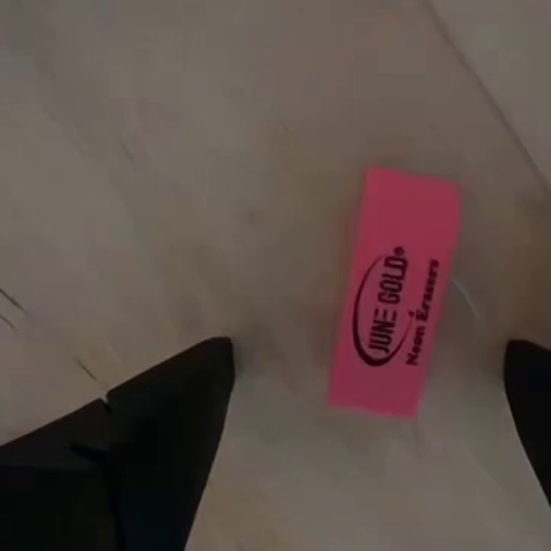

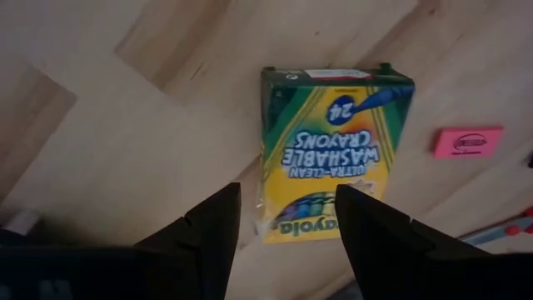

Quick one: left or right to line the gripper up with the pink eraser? right
